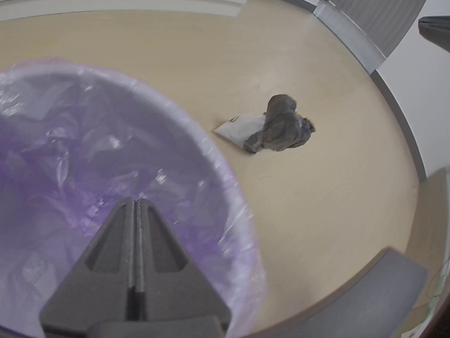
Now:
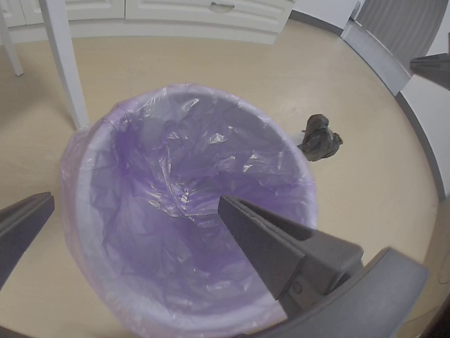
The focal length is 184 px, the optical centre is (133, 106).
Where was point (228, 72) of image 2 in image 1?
[179, 46]
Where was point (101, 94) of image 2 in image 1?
hidden
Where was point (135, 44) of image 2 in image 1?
[74, 20]
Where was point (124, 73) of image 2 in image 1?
[55, 54]
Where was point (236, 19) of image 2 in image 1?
out of view
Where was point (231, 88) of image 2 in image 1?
[181, 64]
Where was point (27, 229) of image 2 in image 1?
on the gripper
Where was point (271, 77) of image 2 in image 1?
[231, 51]
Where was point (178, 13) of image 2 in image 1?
out of view
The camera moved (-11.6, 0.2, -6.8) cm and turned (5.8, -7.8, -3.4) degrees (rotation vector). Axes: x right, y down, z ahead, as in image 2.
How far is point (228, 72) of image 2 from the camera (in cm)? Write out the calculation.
Same point in image 1: (179, 46)
Lens distortion: too large to triangulate
Depth by eye ≈ 63.1 cm
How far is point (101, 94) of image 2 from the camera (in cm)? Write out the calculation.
Same point in image 1: hidden, so can't triangulate
Depth by eye ≈ 53.4 cm
